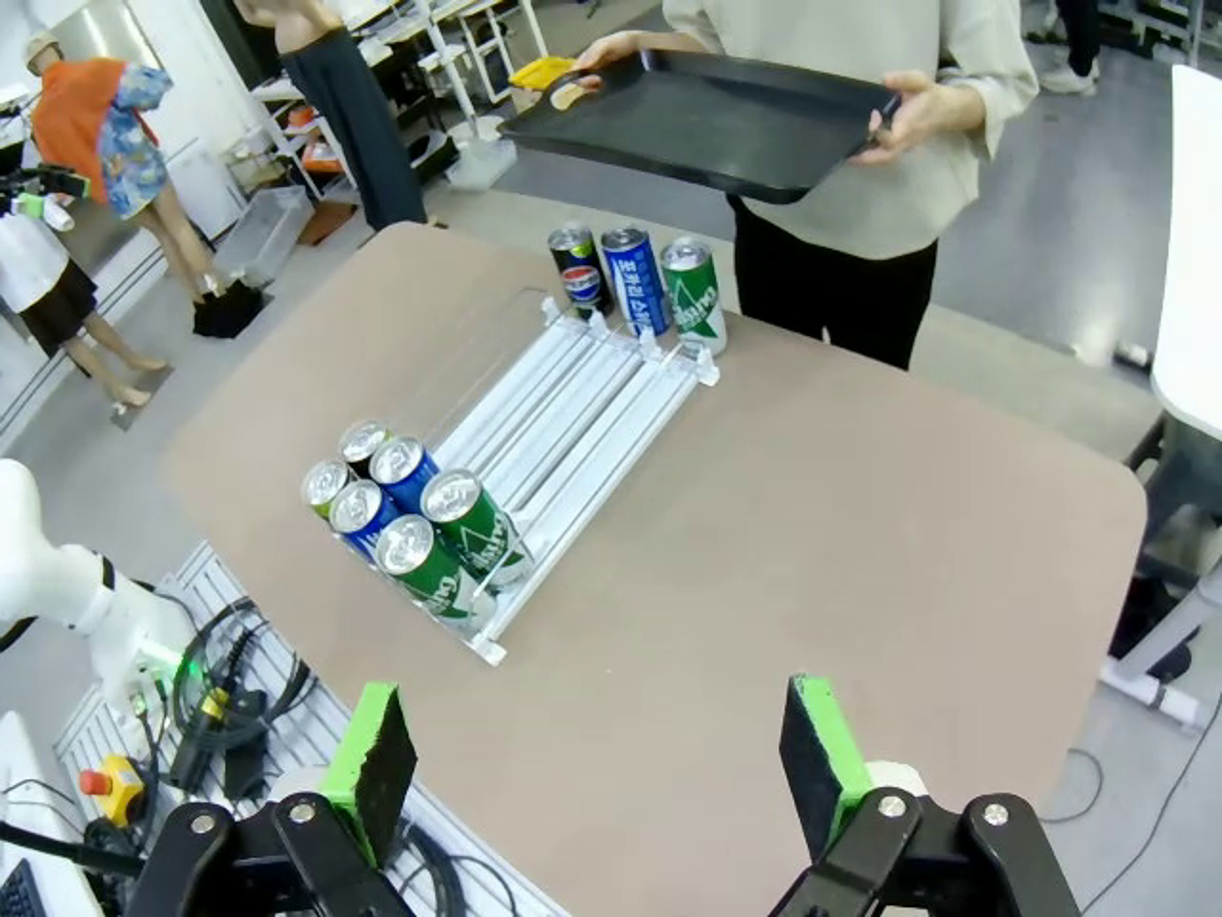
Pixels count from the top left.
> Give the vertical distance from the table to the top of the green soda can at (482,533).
14.5cm.
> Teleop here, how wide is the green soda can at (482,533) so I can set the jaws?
5.0cm.
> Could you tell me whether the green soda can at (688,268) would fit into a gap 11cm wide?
Yes.
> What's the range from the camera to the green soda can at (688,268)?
65.2cm.
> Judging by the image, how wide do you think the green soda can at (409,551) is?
4.6cm.
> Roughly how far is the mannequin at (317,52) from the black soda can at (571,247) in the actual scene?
194.5cm.
